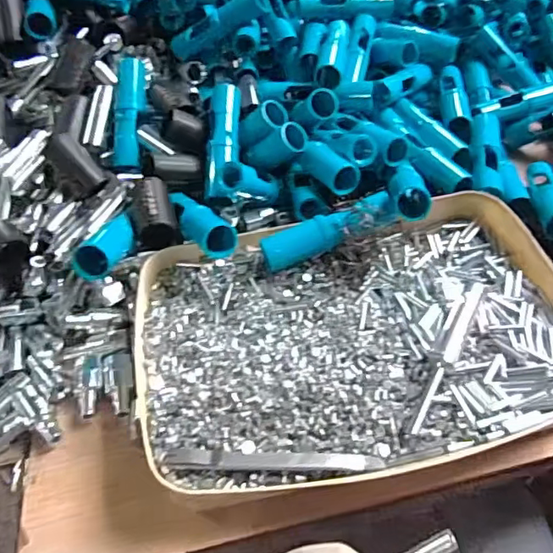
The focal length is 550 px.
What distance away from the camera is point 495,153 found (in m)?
0.54

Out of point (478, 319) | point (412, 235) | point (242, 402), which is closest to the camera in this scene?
point (242, 402)

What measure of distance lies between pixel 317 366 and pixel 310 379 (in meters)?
0.01

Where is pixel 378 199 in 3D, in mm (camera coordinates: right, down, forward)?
(90, -68, 467)

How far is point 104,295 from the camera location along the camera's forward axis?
1.589 feet

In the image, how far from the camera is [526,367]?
0.40 metres

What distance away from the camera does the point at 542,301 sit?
43.7cm

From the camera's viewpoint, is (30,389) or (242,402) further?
(30,389)

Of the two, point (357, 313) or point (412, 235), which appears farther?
point (412, 235)

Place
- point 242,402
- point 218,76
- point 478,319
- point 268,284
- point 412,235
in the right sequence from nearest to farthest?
1. point 242,402
2. point 478,319
3. point 268,284
4. point 412,235
5. point 218,76

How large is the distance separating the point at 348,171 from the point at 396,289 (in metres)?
0.11

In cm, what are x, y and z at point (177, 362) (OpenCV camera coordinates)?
(-7.4, 6.4, 42.3)

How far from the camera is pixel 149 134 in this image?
574 millimetres

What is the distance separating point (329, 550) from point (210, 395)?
0.521 ft

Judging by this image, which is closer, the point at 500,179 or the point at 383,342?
the point at 383,342

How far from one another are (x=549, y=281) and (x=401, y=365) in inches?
5.84

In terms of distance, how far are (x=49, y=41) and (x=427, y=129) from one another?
0.43m

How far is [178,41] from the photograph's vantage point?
0.62 m

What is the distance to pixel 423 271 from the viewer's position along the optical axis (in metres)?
0.48

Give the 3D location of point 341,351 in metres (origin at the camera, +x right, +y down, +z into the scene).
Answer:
(0.051, 0.056, 0.419)

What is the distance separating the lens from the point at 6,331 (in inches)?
19.65

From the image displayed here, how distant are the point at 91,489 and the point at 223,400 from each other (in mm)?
117

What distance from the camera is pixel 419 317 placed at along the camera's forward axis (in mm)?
439
